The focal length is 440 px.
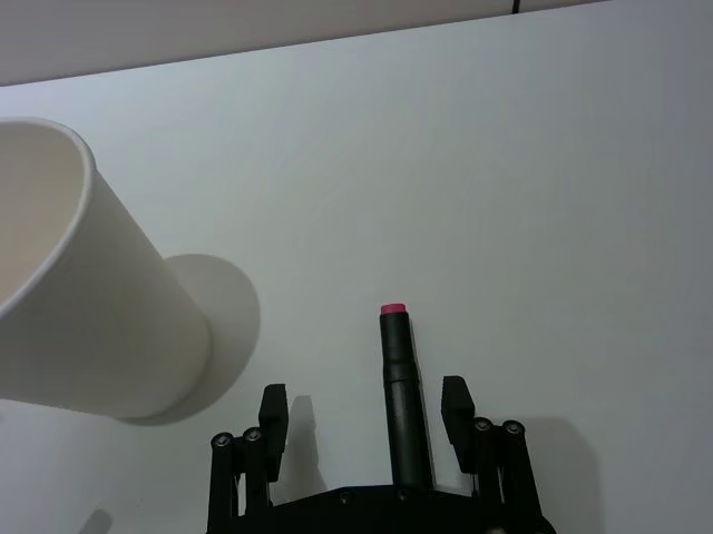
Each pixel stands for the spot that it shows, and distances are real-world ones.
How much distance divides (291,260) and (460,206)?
0.100 metres

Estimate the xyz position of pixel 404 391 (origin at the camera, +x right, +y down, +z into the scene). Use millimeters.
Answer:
(22, 52, 186)

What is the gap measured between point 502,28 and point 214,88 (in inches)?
8.61

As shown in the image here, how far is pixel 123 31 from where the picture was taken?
33.2 centimetres

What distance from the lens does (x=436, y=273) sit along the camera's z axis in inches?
9.11

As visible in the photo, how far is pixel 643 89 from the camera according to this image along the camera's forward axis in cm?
27.2

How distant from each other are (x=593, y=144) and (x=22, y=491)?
34.9 centimetres

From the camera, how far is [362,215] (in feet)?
0.831

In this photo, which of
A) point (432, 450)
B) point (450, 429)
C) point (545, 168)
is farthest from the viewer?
point (545, 168)

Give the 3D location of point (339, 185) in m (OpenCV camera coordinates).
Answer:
(-0.008, -0.050, 0.266)

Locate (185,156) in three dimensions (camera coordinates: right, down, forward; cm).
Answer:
(-11.5, -7.7, 30.0)

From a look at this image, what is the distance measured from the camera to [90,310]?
5.24 inches

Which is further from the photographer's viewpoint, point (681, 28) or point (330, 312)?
point (681, 28)

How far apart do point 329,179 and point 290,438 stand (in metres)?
0.150

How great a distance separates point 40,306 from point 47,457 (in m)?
0.137

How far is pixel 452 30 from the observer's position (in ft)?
1.066

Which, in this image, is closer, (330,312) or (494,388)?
(494,388)

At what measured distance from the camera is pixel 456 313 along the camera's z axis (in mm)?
220

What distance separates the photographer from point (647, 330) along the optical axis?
0.670ft

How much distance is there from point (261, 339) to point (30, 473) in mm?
122

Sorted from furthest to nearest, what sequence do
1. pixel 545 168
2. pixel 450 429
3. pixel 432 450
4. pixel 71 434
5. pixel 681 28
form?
pixel 681 28, pixel 545 168, pixel 71 434, pixel 432 450, pixel 450 429

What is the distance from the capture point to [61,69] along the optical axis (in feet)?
1.176

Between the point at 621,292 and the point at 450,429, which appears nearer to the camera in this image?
the point at 450,429
